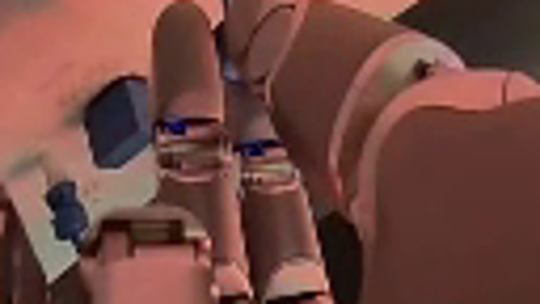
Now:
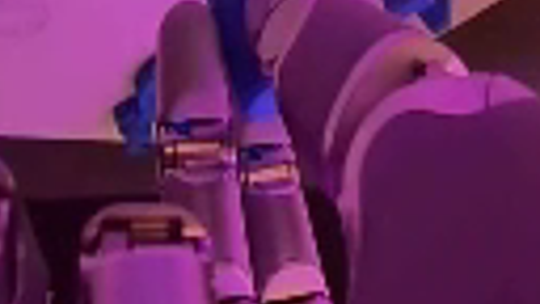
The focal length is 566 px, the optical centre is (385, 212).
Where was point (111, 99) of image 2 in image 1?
out of view
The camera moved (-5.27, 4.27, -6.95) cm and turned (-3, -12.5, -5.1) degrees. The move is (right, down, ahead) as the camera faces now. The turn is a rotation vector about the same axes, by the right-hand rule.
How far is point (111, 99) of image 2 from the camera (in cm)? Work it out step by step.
Match in image 1: out of view, so can't triangulate
Estimated depth: about 26.9 cm
